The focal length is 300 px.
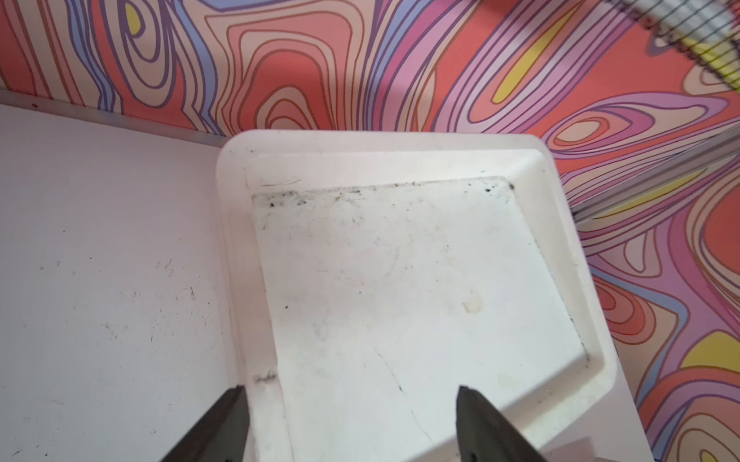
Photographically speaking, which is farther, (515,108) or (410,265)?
(515,108)

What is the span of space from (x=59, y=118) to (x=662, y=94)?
86.7 cm

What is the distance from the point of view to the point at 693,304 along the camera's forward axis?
61.1cm

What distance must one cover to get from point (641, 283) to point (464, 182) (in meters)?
0.671

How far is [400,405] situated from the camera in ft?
0.565

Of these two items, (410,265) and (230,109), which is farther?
(230,109)

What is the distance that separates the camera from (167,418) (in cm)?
30.1

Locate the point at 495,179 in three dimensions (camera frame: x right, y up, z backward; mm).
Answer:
(114, 44, -285)

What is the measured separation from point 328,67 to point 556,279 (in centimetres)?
34.8

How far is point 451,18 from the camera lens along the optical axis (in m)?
0.368

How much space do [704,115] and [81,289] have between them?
37.25 inches

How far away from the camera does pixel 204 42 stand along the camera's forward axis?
34.9 centimetres

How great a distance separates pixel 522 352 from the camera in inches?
8.85

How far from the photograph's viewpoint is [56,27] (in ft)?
1.026

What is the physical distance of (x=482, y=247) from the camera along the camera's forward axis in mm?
246

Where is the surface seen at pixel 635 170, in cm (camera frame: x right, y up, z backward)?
(55.7, 11.9, -67.8)

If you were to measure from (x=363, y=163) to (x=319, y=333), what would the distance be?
0.334 ft

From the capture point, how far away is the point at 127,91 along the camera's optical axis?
1.267 ft

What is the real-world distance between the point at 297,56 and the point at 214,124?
170mm

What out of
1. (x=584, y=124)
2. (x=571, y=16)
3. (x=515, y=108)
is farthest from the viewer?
(x=584, y=124)

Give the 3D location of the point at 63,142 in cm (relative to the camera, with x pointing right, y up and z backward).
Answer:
(-38.6, 10.3, -35.3)

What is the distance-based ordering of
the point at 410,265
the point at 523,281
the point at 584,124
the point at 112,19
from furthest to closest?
the point at 584,124 → the point at 112,19 → the point at 523,281 → the point at 410,265

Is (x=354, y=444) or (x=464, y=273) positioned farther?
(x=464, y=273)
